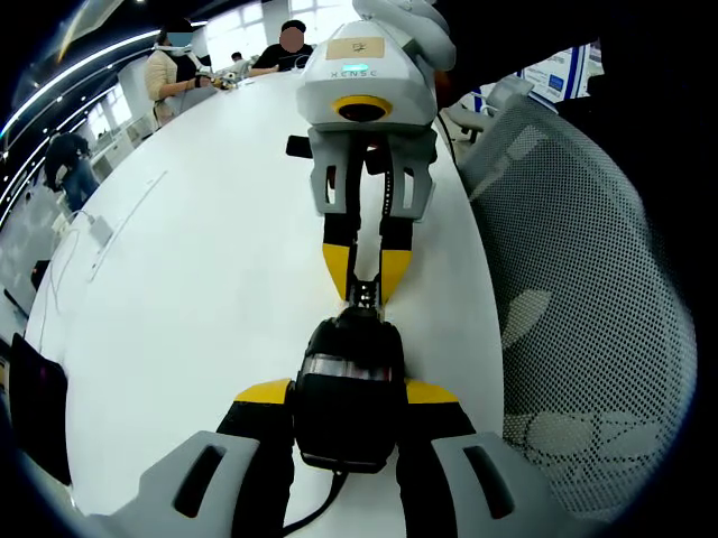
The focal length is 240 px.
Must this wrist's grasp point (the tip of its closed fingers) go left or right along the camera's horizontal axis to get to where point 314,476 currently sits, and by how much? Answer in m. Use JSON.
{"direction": "left", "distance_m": 0.031}

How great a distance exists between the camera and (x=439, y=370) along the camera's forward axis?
0.17 meters

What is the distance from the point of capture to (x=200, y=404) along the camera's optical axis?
148mm

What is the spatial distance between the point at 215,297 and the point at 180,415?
12.2cm

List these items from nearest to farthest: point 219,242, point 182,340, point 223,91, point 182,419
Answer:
point 182,419 → point 182,340 → point 219,242 → point 223,91

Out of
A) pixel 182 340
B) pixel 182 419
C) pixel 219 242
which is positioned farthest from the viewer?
pixel 219 242

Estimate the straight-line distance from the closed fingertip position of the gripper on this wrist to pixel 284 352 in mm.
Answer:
85

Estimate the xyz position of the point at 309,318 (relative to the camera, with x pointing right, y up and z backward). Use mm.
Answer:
(-37, -37, -192)

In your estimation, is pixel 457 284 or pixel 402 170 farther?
pixel 457 284

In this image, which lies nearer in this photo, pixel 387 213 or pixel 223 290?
pixel 387 213

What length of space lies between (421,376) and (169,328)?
0.789ft

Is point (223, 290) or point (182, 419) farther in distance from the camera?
point (223, 290)

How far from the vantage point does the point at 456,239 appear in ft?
0.77

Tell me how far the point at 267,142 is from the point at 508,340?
19.18 inches

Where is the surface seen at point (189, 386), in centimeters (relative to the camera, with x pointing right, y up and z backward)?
(-14.5, -9.9, -15.5)

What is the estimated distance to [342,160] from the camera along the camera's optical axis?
153 millimetres

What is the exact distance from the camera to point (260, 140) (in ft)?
1.30

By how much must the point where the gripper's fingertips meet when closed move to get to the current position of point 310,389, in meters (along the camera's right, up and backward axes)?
(-0.020, 0.015, 0.034)

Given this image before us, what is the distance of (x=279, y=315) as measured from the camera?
19.4 cm

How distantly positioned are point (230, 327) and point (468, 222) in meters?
0.27

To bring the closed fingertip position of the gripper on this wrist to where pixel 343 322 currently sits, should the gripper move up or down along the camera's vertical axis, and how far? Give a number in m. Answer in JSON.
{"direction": "up", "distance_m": 0.038}

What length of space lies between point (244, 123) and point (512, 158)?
602 millimetres

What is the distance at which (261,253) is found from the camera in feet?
0.76

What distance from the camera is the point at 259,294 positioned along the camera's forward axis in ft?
0.68

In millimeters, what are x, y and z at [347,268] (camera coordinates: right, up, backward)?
(-5, 4, -178)

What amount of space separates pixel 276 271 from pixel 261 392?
146 mm

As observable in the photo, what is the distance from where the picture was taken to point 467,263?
0.22m
